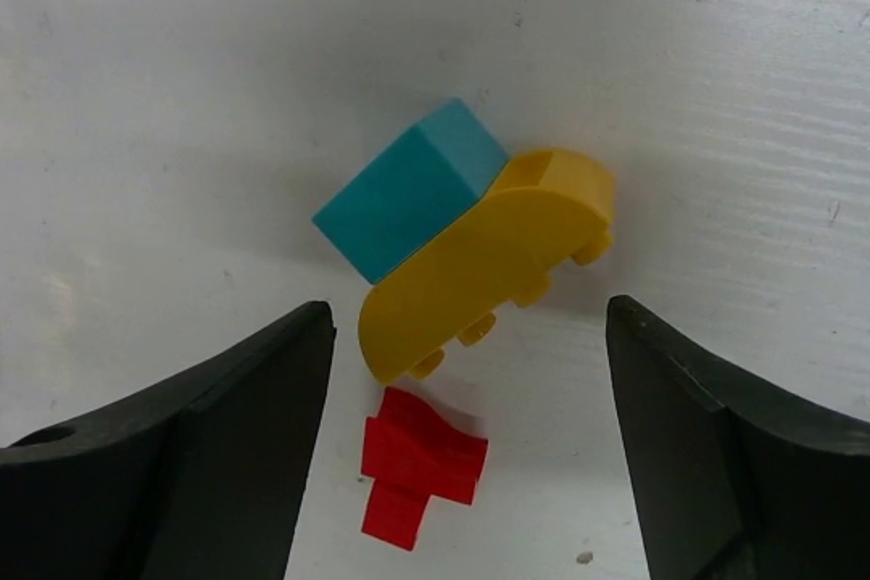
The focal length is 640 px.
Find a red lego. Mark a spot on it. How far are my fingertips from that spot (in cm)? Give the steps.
Where the fingertips would meet: at (469, 311), depth: about 14.9 cm
Red lego: at (418, 458), depth: about 16.7 cm
Ahead = object depth - fingertip depth = 16.7 - 14.9 = 1.8 cm
Right of the fingertips: about -1.4 cm
Down from the fingertips: about 4.1 cm
Distance = sqrt(ahead^2 + right^2 + down^2) = sqrt(1.8^2 + (-1.4)^2 + 4.1^2) = 4.7 cm
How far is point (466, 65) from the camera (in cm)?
14.4
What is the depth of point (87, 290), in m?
0.190
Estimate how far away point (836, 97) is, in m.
0.130
